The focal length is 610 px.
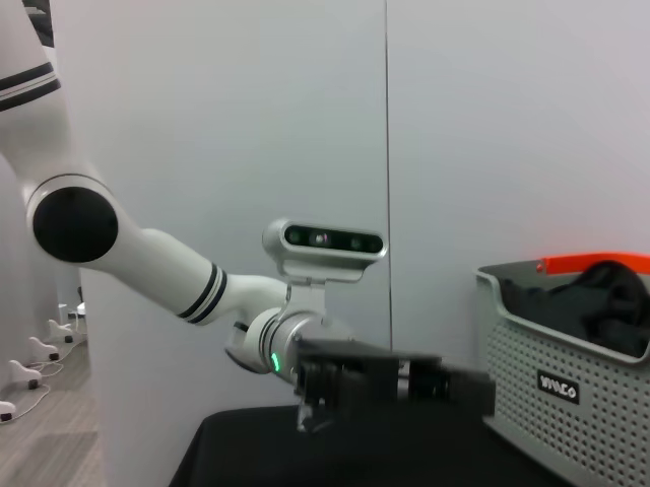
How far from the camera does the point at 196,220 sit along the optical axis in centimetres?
79.1

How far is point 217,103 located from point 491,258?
41.6cm

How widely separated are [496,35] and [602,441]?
509mm

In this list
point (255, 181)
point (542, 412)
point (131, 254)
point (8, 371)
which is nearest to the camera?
point (131, 254)

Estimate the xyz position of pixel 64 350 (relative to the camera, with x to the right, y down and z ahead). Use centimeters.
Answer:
(-134.5, 52.8, 312.6)

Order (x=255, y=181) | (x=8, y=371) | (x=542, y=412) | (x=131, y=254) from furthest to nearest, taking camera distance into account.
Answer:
(x=8, y=371) → (x=255, y=181) → (x=542, y=412) → (x=131, y=254)

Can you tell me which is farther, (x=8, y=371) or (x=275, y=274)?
(x=8, y=371)

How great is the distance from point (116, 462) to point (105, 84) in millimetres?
488

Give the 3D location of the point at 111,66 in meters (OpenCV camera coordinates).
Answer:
(-0.267, -0.218, 0.752)

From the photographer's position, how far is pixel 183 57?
29.94 inches

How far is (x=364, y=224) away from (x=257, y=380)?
25.3 cm

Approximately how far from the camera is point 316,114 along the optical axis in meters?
0.788

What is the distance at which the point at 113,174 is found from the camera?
77.0cm

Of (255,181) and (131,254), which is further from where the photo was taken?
(255,181)

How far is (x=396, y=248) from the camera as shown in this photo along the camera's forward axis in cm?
82.6

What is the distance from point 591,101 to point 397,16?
285 millimetres

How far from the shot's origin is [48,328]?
313.1 centimetres

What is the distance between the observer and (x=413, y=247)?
0.829m

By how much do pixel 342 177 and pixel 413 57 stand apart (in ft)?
0.580

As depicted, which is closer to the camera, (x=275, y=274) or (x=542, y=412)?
(x=542, y=412)

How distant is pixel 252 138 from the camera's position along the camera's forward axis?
2.575 ft

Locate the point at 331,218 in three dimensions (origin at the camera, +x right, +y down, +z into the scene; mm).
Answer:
(0, -36, 810)

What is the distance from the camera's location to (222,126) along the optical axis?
77.9cm
